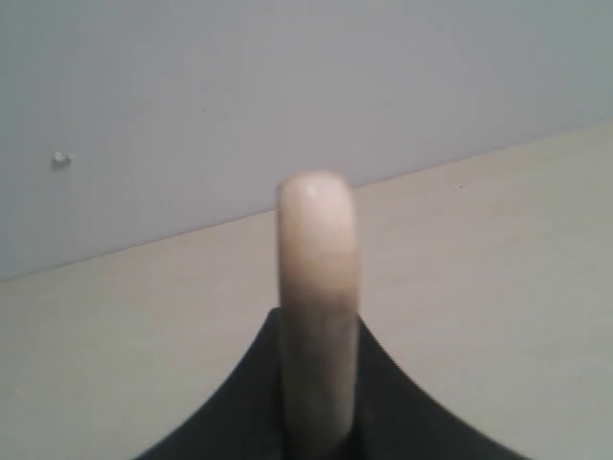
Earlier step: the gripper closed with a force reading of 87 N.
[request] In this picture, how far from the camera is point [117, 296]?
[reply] roughly 19.3 inches
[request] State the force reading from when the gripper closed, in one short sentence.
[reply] The force reading was 87 N.
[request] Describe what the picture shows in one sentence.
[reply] A pale, round-ended rod or handle stands up in front of a dark shape at the bottom edge, with a plain beige surface and a greyish surface behind it.
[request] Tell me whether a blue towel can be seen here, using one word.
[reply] No
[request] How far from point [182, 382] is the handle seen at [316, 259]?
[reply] roughly 12.6 inches
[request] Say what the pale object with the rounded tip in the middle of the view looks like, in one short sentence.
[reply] It looks like a smooth, rounded handle or rod.
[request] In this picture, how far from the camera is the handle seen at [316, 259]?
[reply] roughly 2.6 inches
